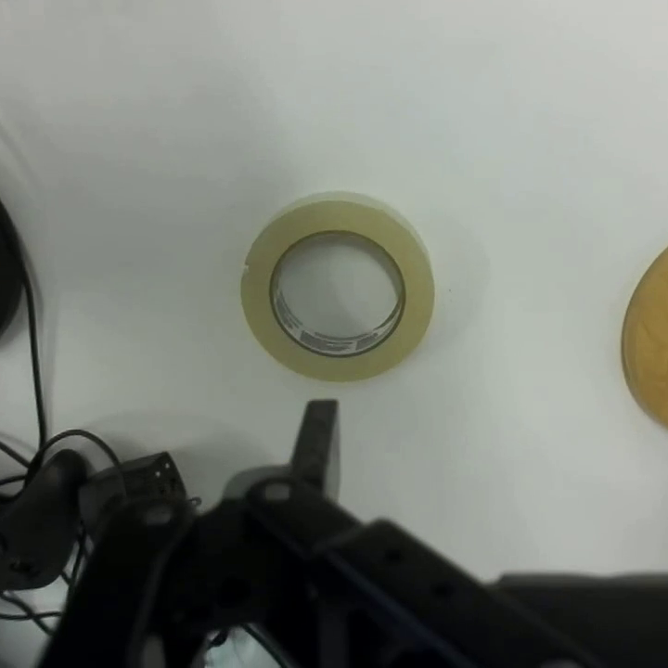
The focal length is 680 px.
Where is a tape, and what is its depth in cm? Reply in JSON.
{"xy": [329, 358], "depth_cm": 43.0}
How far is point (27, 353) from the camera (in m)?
0.45
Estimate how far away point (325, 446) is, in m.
0.13
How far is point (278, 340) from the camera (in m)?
0.42
